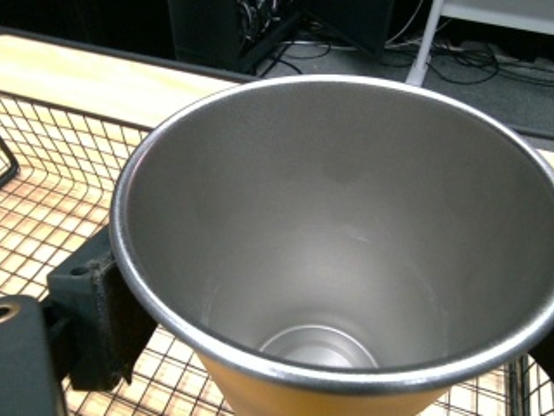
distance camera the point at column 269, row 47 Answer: 5.3 feet
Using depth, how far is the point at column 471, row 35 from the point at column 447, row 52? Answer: 0.6 feet
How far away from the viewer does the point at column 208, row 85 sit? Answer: 1.2 feet
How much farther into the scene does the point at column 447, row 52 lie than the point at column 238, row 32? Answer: 1.0 feet
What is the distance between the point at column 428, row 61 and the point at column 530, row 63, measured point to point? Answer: 1.5 feet
